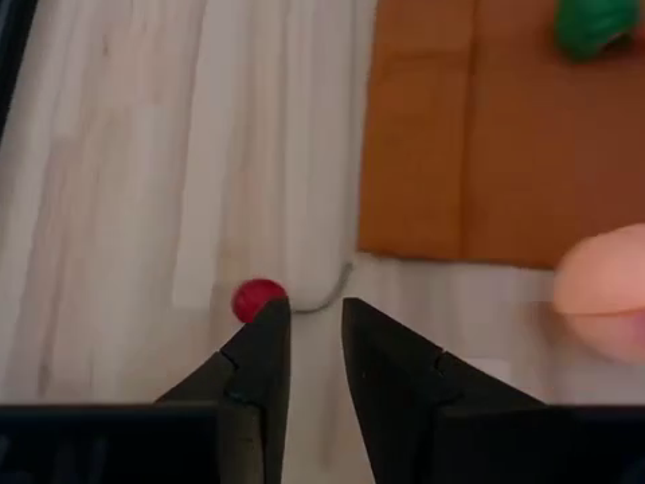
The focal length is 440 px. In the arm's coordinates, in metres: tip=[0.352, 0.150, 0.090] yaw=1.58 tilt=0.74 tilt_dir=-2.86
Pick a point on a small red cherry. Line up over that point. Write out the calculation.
Small red cherry: pixel (257, 291)
Where the gripper would land: (351, 360)
Gap right in the image ~ -0.040 m
Gap up in the image ~ 0.029 m
Image right, in the arm's axes = (cos(yaw), sin(yaw)) = (cos(1.58), sin(1.58)) = (-0.009, 1.000)
Image up, in the arm's axes = (-sin(yaw), cos(yaw)) = (-1.000, -0.009)
Move = gap right * image right + gap up * image up = -0.040 * (-0.009, 1.000) + 0.029 * (-1.000, -0.009) = (-0.029, -0.040) m
Target = tip + move = (0.352, 0.150) + (-0.029, -0.040) = (0.323, 0.110) m
Length of the move = sqrt((-0.029)**2 + (-0.040)**2) = 0.049 m
Lined up to begin with (within 0.02 m)? 0.049 >= 0.02, so no
